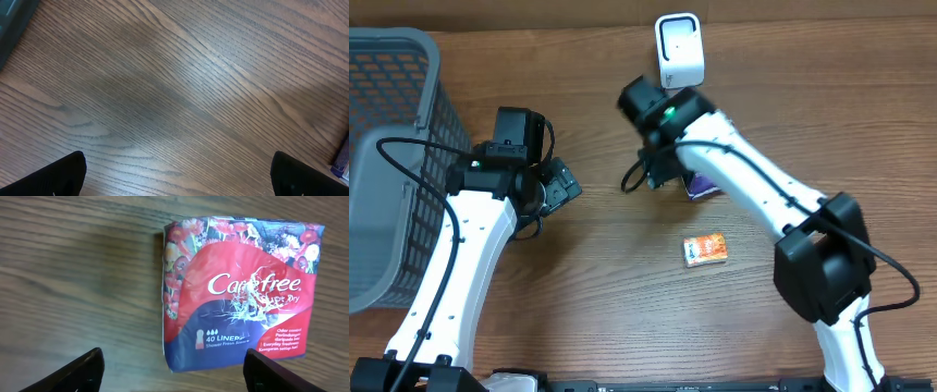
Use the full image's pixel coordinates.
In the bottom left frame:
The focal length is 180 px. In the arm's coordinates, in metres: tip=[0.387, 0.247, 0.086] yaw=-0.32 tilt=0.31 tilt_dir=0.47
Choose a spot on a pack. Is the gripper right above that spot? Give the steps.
Pack: at (239, 294)
Spot straight below the gripper: (153, 307)
Error right in the image ≈ 0.052 m
Error up in the image ≈ 0.028 m
Image right, in the arm's axes = (cos(yaw), sin(yaw)) = (cos(-0.32), sin(-0.32)) = (0.949, -0.315)
Image up, in the arm's axes = (-sin(yaw), cos(yaw)) = (0.315, 0.949)
Move = error right × image right + error up × image up = 0.052 × (0.949, -0.315) + 0.028 × (0.315, 0.949) = (0.058, 0.010) m
Goal = tip + move = (0.387, 0.247) + (0.058, 0.010) = (0.445, 0.257) m
Distance to move = √(0.058² + 0.010²) = 0.059 m
Lined up (within 0.02 m)? 0.059 ≥ 0.02, so no
